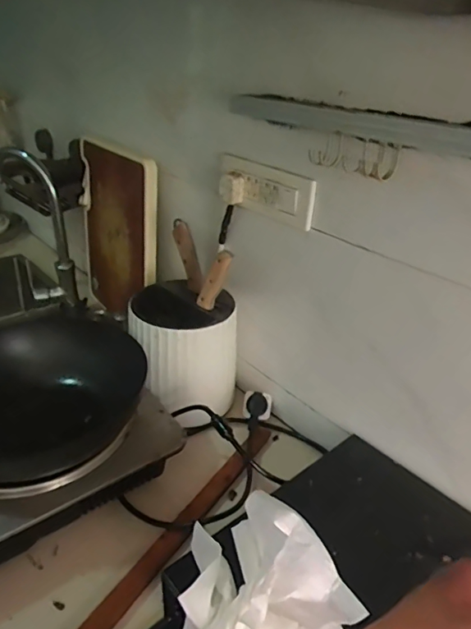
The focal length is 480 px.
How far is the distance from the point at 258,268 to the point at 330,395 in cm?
23.9

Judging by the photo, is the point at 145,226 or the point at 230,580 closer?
the point at 230,580

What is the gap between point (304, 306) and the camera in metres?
0.757

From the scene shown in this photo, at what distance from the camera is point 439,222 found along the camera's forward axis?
53.6 cm

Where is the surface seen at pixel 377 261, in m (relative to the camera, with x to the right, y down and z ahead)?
(0.185, -0.069, 0.620)

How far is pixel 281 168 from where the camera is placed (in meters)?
0.691

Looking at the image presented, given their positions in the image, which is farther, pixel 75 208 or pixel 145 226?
pixel 75 208

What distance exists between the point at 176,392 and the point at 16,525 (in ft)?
1.001

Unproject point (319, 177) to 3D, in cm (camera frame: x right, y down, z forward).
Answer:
(11.3, -18.4, 64.2)

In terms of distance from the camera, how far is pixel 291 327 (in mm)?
789

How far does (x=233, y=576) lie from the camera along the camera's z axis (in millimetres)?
470

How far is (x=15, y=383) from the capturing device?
743mm

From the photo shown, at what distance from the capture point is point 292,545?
0.516 metres

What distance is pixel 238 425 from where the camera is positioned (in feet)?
2.671

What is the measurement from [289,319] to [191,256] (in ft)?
0.675

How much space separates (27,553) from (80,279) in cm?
72.0

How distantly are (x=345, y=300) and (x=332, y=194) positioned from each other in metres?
0.152

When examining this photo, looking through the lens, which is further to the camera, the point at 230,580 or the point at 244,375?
the point at 244,375

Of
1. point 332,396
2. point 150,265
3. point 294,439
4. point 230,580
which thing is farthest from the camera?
point 150,265

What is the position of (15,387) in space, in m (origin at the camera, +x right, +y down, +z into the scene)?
(-0.343, 0.114, 0.742)

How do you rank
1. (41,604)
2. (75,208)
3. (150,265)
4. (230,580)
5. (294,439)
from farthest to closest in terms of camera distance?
1. (75,208)
2. (150,265)
3. (294,439)
4. (41,604)
5. (230,580)

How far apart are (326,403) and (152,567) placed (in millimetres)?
345

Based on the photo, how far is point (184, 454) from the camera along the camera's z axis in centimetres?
76.5
